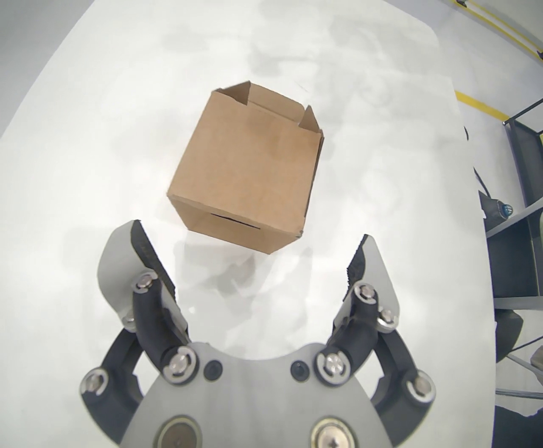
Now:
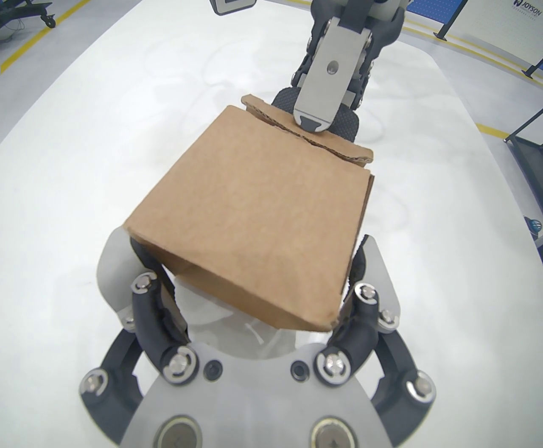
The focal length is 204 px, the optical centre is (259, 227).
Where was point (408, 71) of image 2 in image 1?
[409, 46]
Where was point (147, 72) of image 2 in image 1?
[153, 31]
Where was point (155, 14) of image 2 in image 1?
out of view
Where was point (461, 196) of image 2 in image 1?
[426, 175]
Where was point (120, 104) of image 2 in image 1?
[129, 66]
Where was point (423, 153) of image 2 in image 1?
[402, 134]
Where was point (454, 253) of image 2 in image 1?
[407, 222]
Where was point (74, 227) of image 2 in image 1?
[102, 180]
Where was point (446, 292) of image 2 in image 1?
[392, 250]
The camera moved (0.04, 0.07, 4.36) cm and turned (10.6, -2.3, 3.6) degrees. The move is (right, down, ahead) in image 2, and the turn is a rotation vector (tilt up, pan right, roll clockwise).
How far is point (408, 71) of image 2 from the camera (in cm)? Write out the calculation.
Same point in image 1: (409, 46)
Lens distortion: too large to triangulate
Estimated depth ≈ 34.9 cm
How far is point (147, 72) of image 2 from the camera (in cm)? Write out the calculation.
Same point in image 1: (153, 31)
Lens distortion: too large to triangulate
Estimated depth ≈ 23.3 cm
